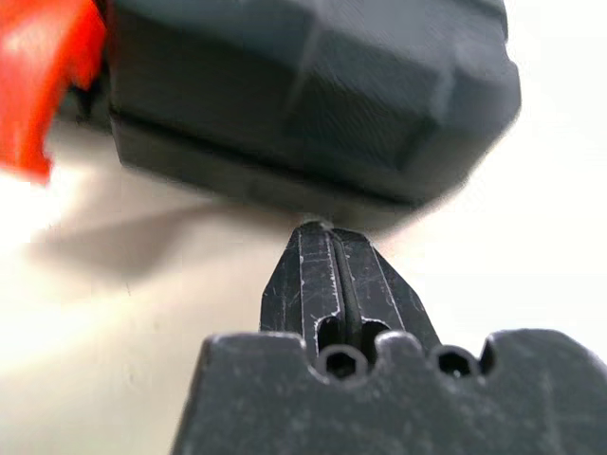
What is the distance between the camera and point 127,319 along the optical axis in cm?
9.3

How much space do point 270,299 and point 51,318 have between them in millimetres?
61

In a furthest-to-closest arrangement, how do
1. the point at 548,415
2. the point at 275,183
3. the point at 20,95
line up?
the point at 275,183 → the point at 20,95 → the point at 548,415

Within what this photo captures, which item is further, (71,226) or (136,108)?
(71,226)

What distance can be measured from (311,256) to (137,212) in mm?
59

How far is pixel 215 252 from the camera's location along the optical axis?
0.107m

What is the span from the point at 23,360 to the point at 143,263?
34 millimetres

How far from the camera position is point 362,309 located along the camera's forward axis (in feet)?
0.201

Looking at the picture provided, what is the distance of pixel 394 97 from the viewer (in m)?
0.066

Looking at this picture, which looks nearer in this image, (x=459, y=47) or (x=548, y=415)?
(x=548, y=415)

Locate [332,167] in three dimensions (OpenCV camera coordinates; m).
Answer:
(0.007, -0.012, 0.078)

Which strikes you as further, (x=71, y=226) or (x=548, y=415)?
(x=71, y=226)

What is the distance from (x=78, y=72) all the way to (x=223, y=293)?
6.2 cm

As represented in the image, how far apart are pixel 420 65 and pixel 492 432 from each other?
58 millimetres

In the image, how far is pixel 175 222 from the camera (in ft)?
0.350

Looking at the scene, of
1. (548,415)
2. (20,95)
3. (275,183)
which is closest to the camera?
(548,415)

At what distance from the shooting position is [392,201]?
0.087 m

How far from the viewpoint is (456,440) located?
40 millimetres

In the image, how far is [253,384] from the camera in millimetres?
45

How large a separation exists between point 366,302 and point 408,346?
13mm

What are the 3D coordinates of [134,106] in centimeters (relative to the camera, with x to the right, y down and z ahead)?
(-3.2, -2.3, 7.2)

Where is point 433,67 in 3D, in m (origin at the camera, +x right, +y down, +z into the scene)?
(0.024, -0.029, 0.067)

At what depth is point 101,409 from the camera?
8.6cm
